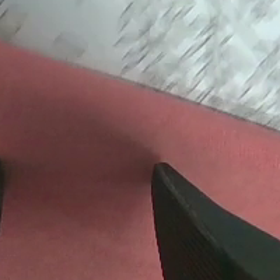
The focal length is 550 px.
Question: How far is the point at (174, 178) from where the picture was taken (cm)? Answer in JSON.
Answer: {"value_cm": 12.9}

Question: How much distance lies between the point at (35, 98) and the point at (139, 233), point to point (cm)? Answer in JSON.
Answer: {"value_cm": 5.1}

Question: From this vantage point, how far off is the point at (196, 27) (cm)? Answer in JSON.
Answer: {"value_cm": 14.8}

Question: Straight-line distance, the point at (174, 178) to the point at (101, 98) (cm)? Answer in JSON.
Answer: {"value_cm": 3.2}

